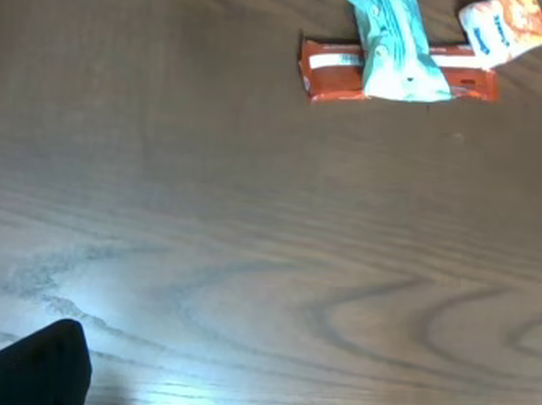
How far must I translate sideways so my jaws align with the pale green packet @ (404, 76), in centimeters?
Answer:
right 5.0 cm
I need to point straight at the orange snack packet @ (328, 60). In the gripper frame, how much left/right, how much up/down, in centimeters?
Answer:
left 0.5 cm and down 3.3 cm
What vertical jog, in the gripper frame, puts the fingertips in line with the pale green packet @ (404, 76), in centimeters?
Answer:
down 3.7 cm
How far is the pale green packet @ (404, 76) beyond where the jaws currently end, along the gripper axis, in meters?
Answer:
0.296 m
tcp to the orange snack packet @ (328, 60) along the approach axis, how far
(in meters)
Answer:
0.325 m
